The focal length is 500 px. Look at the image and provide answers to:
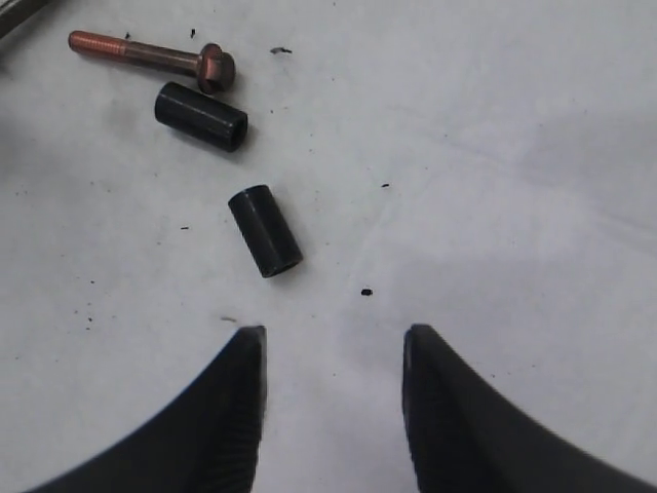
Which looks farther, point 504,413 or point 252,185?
point 252,185

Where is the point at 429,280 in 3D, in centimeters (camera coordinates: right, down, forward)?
(4.0, 2.3, 20.7)

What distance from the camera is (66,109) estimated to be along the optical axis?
0.23m

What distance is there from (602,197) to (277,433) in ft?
0.53

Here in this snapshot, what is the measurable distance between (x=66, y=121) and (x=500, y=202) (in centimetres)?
19.2

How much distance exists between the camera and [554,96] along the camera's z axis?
0.21m

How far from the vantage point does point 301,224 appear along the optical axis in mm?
214

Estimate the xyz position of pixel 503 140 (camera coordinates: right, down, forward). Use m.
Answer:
(0.072, -0.035, 0.212)

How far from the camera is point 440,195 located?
211 mm

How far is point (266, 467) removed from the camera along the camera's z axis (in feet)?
0.67

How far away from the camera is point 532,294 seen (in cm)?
20.4

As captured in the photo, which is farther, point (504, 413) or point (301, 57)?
point (301, 57)

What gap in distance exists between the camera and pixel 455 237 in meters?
0.21

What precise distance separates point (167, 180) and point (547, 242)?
162 millimetres

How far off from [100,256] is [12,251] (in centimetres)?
3.9

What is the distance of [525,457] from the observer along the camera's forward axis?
67 mm

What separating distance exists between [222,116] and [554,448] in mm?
173

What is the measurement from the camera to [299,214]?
21.4cm

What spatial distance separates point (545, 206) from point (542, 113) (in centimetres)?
4.0

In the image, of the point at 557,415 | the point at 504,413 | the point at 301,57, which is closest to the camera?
the point at 504,413

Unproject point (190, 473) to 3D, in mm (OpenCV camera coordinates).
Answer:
(-18, 32, 64)

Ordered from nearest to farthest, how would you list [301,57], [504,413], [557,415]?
[504,413], [557,415], [301,57]
